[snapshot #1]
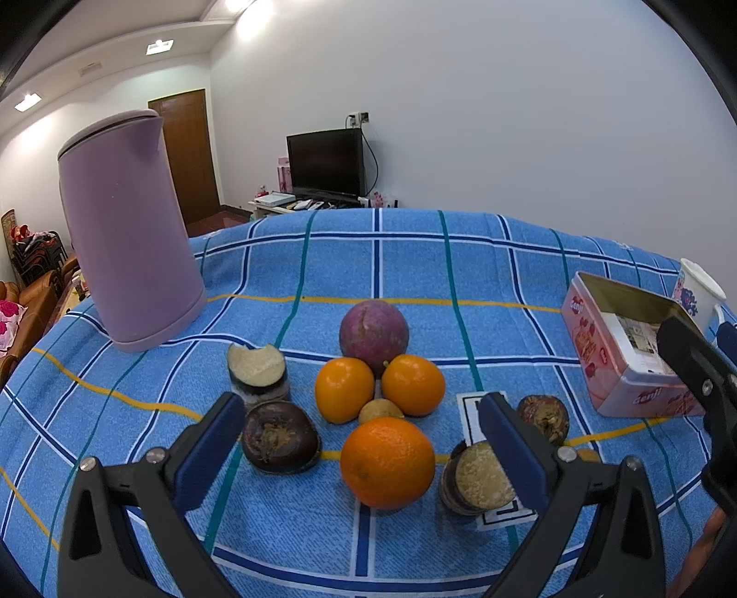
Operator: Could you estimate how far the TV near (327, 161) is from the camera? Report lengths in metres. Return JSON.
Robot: {"answer_m": 1.657}
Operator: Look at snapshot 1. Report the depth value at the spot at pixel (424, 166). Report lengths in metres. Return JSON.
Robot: {"answer_m": 1.364}
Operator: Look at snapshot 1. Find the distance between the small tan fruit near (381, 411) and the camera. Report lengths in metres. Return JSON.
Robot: {"answer_m": 0.150}
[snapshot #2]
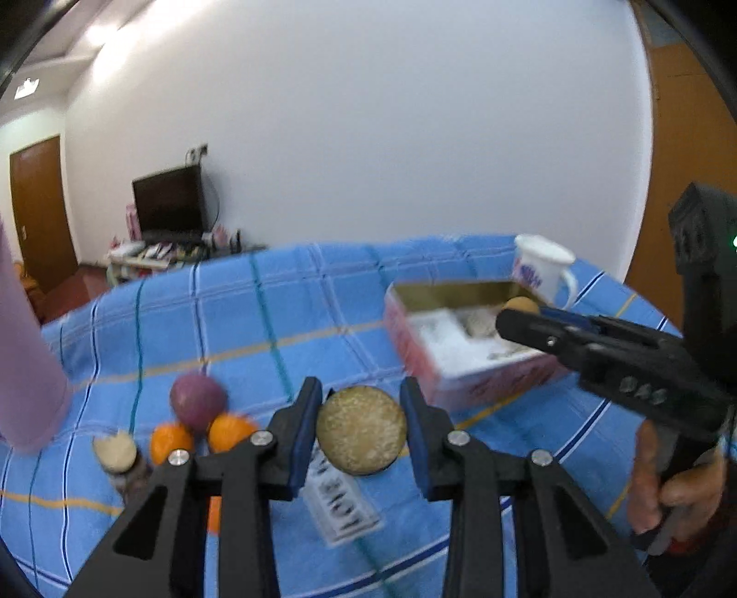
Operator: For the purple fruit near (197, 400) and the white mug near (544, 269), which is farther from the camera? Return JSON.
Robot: {"answer": "white mug"}
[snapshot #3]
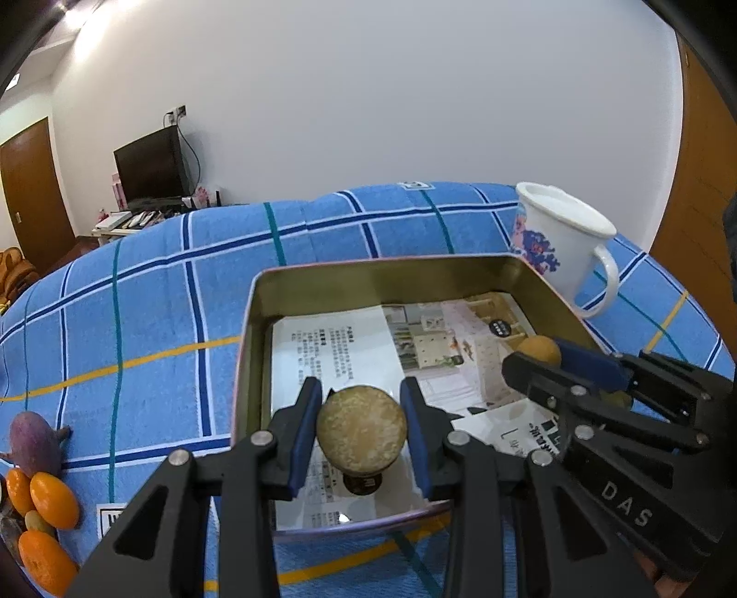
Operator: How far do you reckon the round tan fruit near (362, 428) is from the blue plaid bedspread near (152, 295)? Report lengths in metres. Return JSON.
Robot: {"answer_m": 0.200}
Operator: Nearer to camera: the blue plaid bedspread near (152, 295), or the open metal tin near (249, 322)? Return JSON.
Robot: {"answer": "open metal tin"}
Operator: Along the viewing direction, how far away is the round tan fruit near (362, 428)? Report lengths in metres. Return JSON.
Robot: {"answer_m": 0.099}
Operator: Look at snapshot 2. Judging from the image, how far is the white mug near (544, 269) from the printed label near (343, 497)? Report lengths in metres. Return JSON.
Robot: {"answer_m": 0.358}
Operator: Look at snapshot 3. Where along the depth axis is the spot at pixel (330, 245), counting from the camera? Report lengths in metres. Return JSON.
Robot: {"answer_m": 0.226}
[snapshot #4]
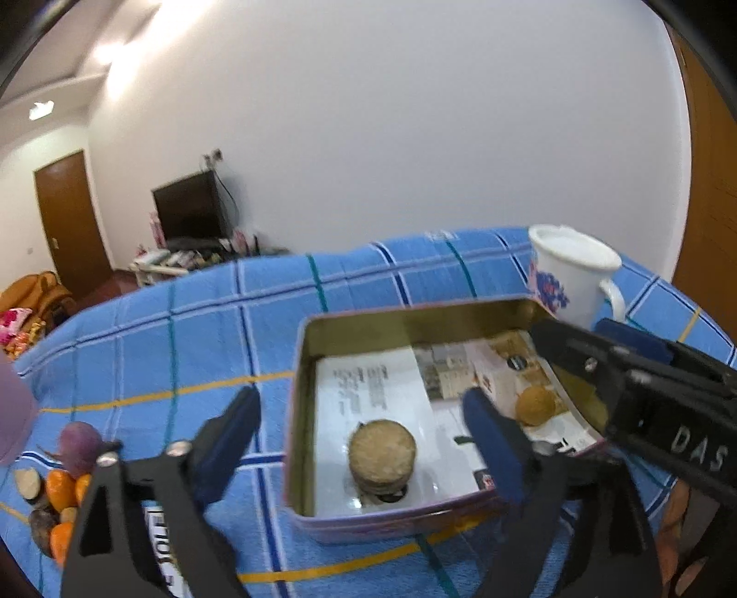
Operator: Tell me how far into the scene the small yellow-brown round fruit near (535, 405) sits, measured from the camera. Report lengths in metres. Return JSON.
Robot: {"answer_m": 0.152}
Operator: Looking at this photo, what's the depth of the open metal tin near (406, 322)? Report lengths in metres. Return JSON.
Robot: {"answer_m": 0.223}
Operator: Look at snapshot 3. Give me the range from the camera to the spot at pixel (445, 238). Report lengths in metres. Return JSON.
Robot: {"answer_m": 0.254}
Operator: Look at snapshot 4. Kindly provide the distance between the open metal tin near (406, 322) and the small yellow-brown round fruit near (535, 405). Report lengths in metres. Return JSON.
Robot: {"answer_m": 0.118}
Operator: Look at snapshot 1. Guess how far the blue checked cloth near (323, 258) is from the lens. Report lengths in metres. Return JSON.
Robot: {"answer_m": 0.298}
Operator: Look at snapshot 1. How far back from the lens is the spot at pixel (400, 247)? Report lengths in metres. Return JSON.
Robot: {"answer_m": 0.297}
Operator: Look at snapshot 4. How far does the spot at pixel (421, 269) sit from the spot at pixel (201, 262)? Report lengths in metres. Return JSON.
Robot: {"answer_m": 1.534}
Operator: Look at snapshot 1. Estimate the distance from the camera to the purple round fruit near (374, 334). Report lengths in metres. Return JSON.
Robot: {"answer_m": 0.177}
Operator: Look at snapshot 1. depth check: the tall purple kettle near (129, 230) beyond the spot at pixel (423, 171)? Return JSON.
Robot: {"answer": false}
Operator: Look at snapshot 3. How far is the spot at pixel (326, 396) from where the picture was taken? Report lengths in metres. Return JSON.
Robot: {"answer_m": 0.156}
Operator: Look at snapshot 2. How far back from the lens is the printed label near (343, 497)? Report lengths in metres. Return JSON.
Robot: {"answer_m": 0.158}
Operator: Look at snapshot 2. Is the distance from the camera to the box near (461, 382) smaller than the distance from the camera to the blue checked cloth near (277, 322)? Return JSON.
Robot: {"answer": true}
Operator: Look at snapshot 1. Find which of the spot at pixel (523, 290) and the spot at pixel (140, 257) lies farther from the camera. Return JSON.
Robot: {"answer": "spot at pixel (523, 290)"}
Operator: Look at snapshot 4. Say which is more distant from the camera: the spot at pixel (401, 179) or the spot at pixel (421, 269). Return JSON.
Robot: {"answer": "spot at pixel (401, 179)"}
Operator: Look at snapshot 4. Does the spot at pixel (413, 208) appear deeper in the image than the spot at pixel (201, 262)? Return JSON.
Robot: {"answer": false}
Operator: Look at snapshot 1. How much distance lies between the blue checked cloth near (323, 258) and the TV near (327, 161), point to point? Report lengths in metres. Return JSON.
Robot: {"answer_m": 1.670}
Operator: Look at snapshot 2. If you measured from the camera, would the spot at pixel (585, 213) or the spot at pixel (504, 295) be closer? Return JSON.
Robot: {"answer": "spot at pixel (504, 295)"}
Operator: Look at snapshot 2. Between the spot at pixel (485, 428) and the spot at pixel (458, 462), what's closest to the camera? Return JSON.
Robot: {"answer": "spot at pixel (458, 462)"}
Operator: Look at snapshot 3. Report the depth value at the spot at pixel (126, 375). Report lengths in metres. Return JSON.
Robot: {"answer_m": 0.155}
